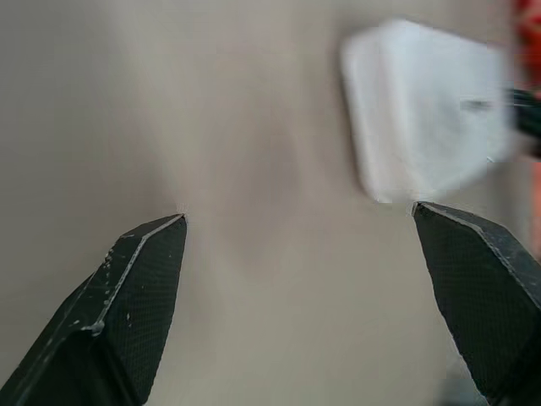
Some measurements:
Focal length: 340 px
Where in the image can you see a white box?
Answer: (427,111)
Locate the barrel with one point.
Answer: I'd need a view that shows the barrel, and this one doesn't.
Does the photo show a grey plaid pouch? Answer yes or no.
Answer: no
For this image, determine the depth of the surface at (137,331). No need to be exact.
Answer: 6 cm
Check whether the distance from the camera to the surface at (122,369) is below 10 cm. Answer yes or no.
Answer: yes
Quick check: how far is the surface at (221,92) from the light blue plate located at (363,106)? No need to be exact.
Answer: I can't see the light blue plate here.
